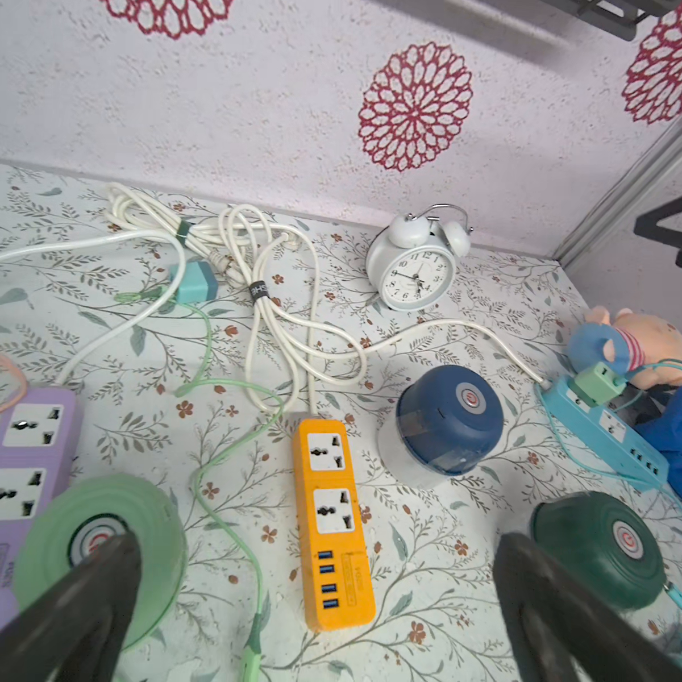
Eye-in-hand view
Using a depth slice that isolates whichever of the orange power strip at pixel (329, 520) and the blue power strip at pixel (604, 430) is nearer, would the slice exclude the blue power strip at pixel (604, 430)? Yes
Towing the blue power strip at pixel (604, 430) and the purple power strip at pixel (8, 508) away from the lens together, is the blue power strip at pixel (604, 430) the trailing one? No
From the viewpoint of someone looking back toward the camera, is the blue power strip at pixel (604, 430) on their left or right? Left
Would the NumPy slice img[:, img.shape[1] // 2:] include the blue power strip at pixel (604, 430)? Yes
